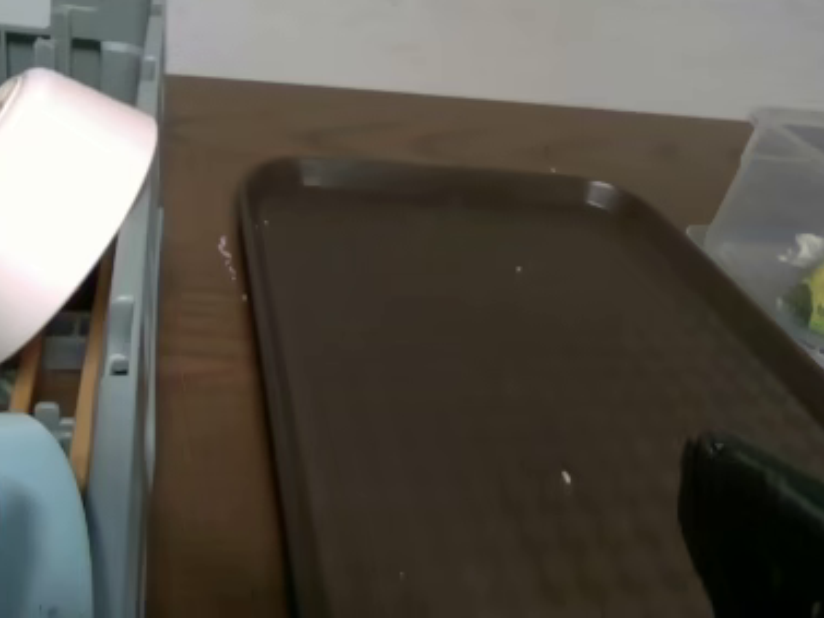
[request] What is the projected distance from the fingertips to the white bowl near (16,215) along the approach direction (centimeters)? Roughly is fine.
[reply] Around 14 centimeters
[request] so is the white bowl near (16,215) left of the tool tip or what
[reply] Yep
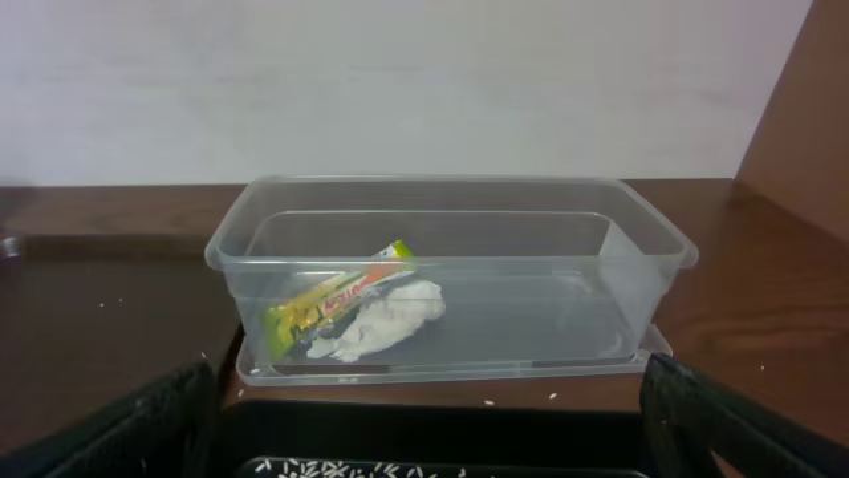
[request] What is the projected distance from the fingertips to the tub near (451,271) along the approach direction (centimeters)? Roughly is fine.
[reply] Around 17 centimeters
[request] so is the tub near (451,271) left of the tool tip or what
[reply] Nope
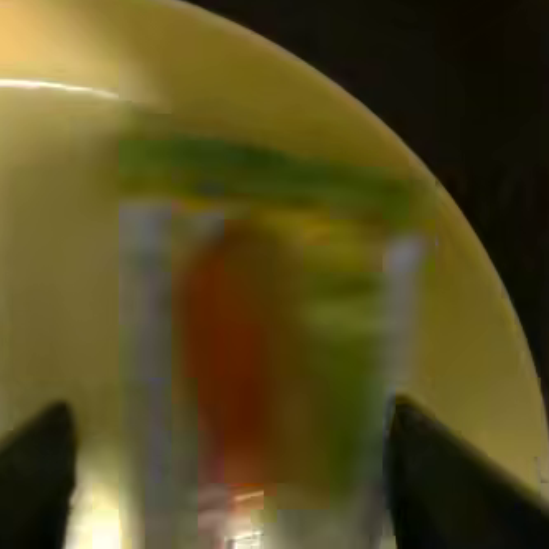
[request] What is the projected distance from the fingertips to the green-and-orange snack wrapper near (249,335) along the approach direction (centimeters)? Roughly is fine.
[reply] Around 1 centimeter
